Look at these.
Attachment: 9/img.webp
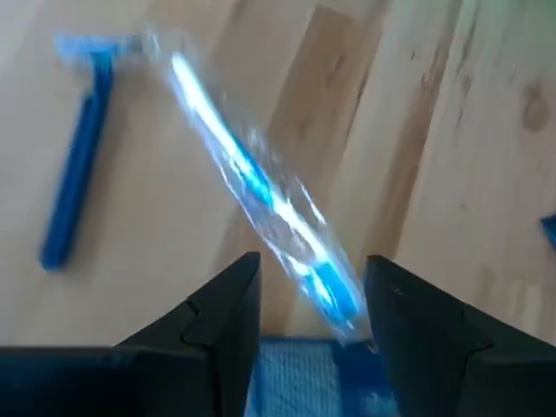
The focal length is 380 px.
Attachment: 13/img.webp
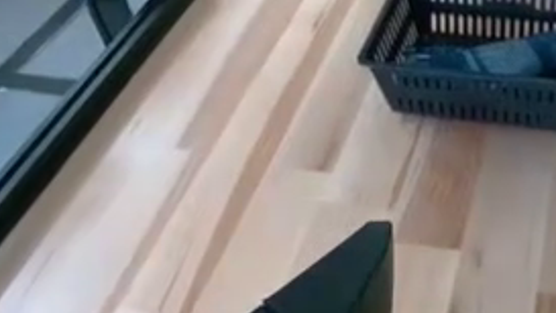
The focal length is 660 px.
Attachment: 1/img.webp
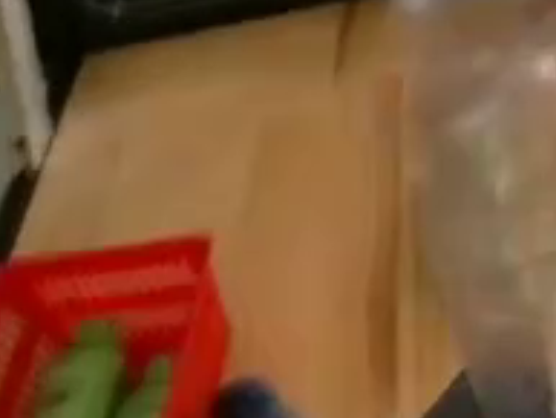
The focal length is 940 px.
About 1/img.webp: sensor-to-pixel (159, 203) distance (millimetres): 560
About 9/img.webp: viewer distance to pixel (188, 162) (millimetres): 194
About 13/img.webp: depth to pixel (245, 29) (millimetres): 556
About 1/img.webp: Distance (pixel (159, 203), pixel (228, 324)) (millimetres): 121
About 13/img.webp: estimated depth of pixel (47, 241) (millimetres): 437
